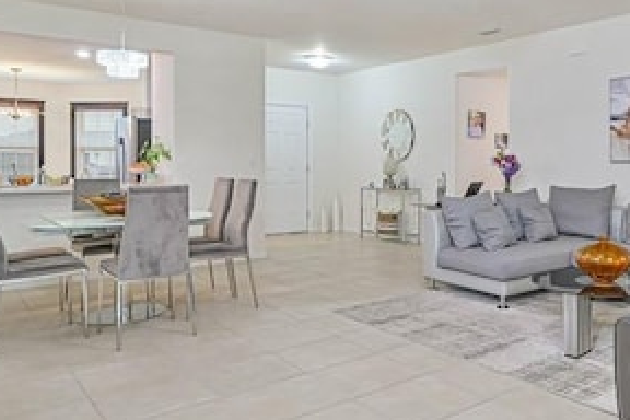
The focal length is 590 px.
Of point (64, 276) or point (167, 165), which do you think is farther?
point (167, 165)

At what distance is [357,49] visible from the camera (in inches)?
295

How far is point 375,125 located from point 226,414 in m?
6.66

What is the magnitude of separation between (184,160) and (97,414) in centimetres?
409

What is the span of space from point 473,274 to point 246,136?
3433 mm

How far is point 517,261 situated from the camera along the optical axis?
453cm

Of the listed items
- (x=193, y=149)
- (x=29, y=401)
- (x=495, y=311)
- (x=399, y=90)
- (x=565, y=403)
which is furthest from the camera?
(x=399, y=90)

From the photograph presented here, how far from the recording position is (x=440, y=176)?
7.86 metres

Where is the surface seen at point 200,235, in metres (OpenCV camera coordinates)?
(-0.96, 0.20, 5.87)

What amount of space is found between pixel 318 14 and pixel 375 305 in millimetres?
2854

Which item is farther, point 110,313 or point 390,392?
point 110,313

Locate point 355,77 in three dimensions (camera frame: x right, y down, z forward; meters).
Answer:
(0.70, -2.12, 9.43)

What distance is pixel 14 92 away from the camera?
10506 mm

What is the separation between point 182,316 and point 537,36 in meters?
4.57

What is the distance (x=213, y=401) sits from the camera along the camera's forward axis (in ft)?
10.3

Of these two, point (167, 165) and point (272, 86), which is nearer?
point (167, 165)

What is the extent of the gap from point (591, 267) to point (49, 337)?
11.4ft

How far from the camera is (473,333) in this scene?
3.88 metres

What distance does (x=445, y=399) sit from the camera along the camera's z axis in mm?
2881

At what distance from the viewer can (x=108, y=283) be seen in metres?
6.16

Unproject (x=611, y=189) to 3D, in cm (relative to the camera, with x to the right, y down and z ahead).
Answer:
(284, -19, 522)

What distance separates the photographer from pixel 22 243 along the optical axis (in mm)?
6253

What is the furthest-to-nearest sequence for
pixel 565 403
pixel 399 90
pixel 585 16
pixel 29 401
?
pixel 399 90, pixel 585 16, pixel 29 401, pixel 565 403
